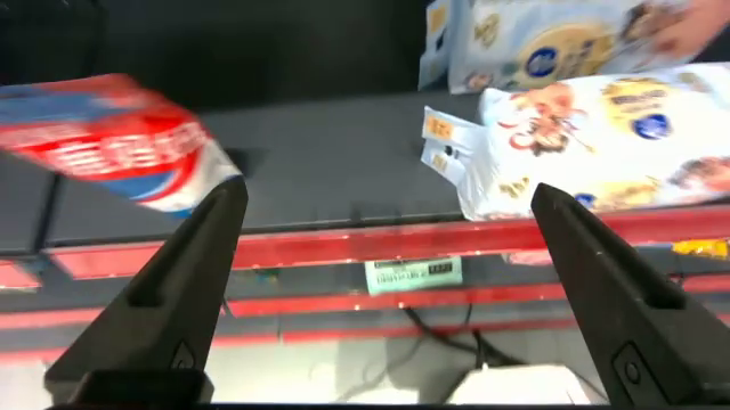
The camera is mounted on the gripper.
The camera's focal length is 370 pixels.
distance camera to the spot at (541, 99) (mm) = 253
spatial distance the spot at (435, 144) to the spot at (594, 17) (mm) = 151
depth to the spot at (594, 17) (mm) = 283
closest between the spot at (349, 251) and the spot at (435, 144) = spot at (435, 144)
